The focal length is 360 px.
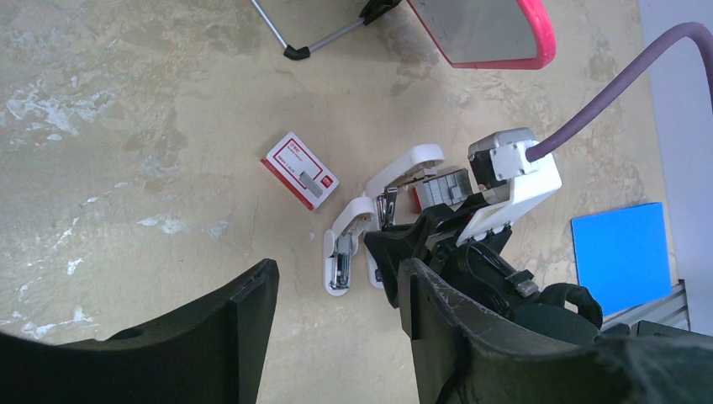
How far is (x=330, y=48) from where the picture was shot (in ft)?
1.24

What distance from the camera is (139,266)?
11.49 inches

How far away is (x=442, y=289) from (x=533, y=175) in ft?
0.46

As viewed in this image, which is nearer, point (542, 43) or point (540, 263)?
point (542, 43)

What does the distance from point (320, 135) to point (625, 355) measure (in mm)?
352

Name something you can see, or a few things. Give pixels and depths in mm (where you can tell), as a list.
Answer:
- tan table (127,126): 293 mm
- red-framed whiteboard (488,29)
- wire stand (297,54)

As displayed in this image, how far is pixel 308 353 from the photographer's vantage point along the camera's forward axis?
351mm

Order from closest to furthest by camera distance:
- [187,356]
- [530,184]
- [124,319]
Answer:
[187,356] → [530,184] → [124,319]

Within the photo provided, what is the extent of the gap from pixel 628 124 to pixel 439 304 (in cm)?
71.4

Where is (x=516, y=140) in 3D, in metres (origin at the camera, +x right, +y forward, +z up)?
(0.093, 0.217, 0.039)

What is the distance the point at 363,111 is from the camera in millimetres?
392

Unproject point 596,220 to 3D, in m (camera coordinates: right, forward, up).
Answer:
(0.367, 0.560, -0.023)

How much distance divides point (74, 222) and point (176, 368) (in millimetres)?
281

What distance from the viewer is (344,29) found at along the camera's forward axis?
0.38 meters

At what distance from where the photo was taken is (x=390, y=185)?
1.116 feet

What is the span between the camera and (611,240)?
0.57 m

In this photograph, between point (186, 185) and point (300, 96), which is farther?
point (300, 96)

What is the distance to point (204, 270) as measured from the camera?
12.33 inches
